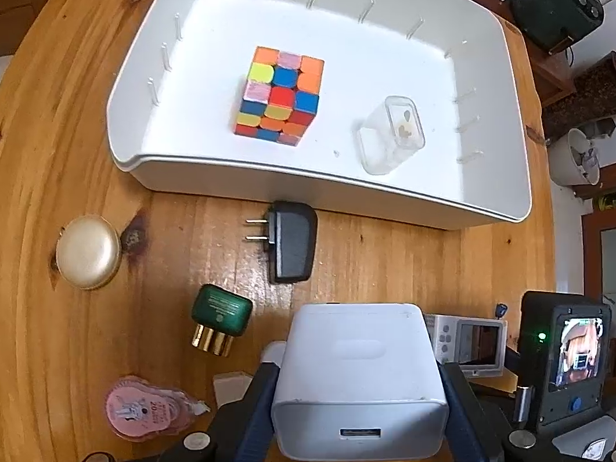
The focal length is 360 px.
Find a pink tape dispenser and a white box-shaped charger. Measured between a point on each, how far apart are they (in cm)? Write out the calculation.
Pink tape dispenser: pixel (140, 409), depth ~ 20.0 cm
White box-shaped charger: pixel (358, 380), depth ~ 10.2 cm
Offset in the image plane ~ 15.8 cm
Depth offset = 20.0 - 10.2 = 9.8 cm
Total distance = sqrt(offset in the image plane**2 + depth offset**2) = sqrt(15.8**2 + 9.8**2) = 18.6 cm
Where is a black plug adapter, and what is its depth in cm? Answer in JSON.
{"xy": [290, 241], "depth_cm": 24.5}
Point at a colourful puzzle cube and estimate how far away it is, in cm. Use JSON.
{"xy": [278, 97], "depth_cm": 21.5}
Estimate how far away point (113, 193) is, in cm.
21.5
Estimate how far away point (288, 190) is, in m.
0.225
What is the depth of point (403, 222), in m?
0.300
